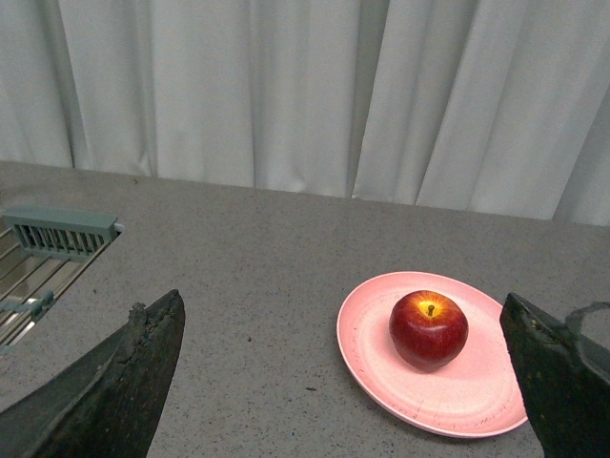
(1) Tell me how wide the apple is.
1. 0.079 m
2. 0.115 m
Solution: 1
